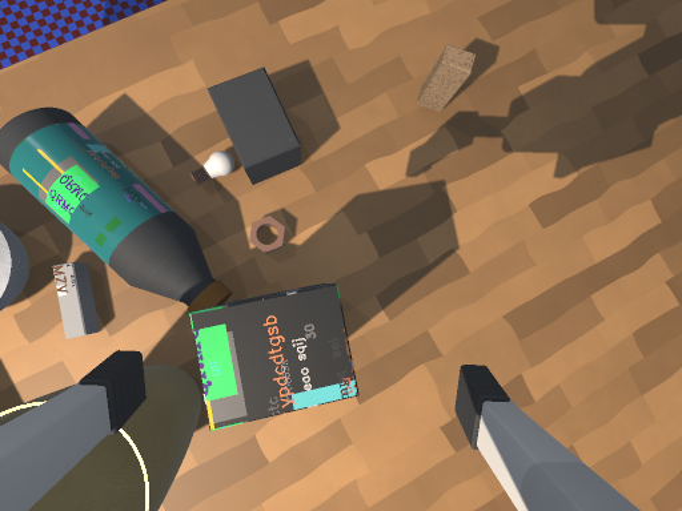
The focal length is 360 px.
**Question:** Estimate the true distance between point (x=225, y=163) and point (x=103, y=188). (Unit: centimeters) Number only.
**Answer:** 8.4

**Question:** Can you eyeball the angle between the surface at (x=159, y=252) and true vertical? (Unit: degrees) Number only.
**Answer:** 64

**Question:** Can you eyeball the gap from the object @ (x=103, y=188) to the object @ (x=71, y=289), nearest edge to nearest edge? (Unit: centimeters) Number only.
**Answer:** 2.1

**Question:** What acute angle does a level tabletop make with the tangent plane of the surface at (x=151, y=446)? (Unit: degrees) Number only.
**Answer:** 89

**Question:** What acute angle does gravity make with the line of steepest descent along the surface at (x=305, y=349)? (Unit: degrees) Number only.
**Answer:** 90

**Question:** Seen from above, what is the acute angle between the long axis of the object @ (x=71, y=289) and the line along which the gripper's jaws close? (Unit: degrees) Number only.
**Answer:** 75

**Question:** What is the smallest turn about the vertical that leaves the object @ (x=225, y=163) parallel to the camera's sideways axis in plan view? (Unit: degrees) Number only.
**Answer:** 33

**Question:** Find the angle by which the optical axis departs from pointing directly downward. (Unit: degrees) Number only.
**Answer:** 7

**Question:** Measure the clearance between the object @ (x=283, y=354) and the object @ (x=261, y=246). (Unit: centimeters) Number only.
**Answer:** 3.2

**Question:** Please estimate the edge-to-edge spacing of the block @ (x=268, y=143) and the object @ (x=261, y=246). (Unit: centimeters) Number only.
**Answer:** 3.1

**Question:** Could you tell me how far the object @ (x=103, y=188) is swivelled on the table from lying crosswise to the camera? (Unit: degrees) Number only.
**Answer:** 43

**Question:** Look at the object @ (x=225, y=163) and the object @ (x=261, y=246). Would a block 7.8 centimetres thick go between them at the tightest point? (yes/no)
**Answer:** no

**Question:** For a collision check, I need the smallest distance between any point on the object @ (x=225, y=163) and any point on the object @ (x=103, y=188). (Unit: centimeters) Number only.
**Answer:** 2.8

